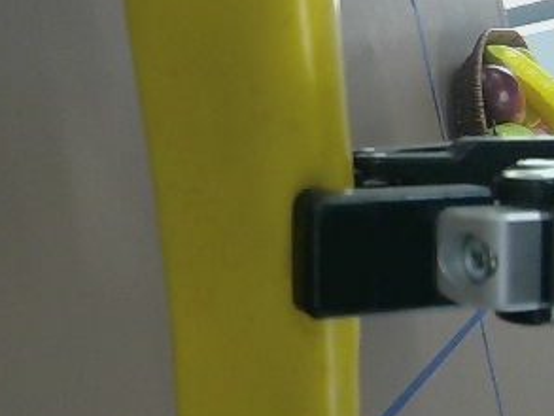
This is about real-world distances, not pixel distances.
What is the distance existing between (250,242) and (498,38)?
3.331 feet

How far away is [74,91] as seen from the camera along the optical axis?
18.39 inches

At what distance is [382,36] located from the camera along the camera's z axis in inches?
34.59

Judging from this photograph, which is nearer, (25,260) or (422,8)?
(25,260)

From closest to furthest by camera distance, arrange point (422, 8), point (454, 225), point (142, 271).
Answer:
point (454, 225) < point (142, 271) < point (422, 8)

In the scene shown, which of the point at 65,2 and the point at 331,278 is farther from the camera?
the point at 65,2

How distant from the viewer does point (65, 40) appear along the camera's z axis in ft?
1.521

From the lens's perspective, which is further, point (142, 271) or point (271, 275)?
point (142, 271)

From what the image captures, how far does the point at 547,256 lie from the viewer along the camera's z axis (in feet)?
0.445

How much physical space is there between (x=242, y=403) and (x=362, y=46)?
2.279 ft

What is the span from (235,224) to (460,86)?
917 millimetres

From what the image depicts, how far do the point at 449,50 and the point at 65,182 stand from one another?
0.701 metres

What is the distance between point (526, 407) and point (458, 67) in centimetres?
41.1

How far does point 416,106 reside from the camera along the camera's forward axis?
0.937 metres

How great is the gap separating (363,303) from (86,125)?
350mm

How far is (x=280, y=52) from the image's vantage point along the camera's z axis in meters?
0.148

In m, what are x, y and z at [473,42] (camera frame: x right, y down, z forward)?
(0.248, -0.211, 1.145)

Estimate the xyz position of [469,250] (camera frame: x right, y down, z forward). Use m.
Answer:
(0.029, 0.006, 0.138)

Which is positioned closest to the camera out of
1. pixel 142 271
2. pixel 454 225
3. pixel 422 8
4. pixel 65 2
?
pixel 454 225

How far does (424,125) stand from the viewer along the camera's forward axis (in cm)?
94.6

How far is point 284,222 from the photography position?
154mm

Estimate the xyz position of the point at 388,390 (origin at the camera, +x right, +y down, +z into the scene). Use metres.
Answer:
(0.092, 0.153, 0.776)

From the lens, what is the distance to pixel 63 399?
0.435 metres
